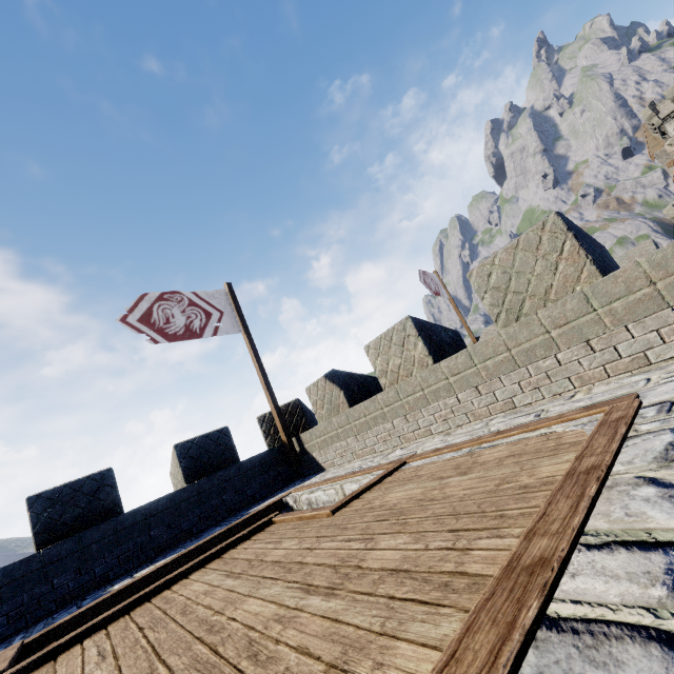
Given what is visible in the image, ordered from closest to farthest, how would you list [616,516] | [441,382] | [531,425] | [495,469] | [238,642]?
[616,516]
[238,642]
[495,469]
[531,425]
[441,382]

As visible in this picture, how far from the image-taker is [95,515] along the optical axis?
6.55 m

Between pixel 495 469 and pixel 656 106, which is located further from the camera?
pixel 656 106

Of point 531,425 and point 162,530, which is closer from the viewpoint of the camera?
point 531,425

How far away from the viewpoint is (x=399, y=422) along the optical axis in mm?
6062

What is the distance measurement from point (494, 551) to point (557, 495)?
0.45 metres

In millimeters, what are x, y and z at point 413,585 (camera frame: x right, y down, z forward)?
(351, 1141, 1551)

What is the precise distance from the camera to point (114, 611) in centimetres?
338

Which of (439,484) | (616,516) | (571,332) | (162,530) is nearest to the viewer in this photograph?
(616,516)

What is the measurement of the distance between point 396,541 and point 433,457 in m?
2.05

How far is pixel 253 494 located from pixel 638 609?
823 centimetres

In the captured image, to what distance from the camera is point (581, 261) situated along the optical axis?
3.94 metres

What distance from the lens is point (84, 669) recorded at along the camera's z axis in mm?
2426

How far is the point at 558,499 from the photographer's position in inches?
63.8

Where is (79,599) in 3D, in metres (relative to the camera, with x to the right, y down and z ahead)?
(-4.40, 4.49, 5.76)

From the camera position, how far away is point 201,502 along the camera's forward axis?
738 cm

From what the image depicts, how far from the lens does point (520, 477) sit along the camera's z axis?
7.24 ft

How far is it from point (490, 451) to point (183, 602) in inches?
119

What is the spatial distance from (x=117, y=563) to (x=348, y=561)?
252 inches

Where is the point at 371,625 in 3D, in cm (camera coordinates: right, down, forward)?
(14, 120, 140)

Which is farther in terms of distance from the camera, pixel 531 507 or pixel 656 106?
pixel 656 106

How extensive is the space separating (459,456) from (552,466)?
140 centimetres

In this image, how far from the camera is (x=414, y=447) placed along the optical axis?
5410 mm
